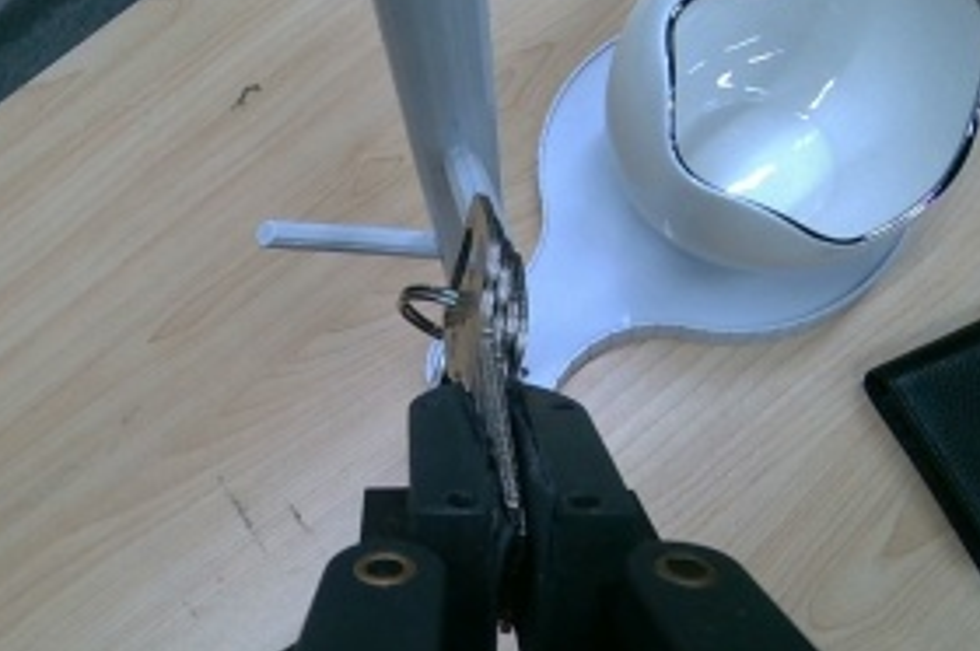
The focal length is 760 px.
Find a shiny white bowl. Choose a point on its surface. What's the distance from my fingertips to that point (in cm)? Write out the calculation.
Where the fingertips would meet: pixel (478, 456), depth ≈ 11.4 cm
Shiny white bowl: pixel (803, 92), depth ≈ 33.8 cm
Ahead = object depth - fingertip depth = 33.8 - 11.4 = 22.4 cm
Right of the fingertips ≈ 16.5 cm
Down from the fingertips ≈ -14.8 cm
Total distance = √(ahead² + right² + down²) = √(22.4² + 16.5² + (-14.8)²) = 31.5 cm
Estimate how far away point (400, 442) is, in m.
0.346
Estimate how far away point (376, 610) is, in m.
0.068
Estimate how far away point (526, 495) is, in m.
0.091
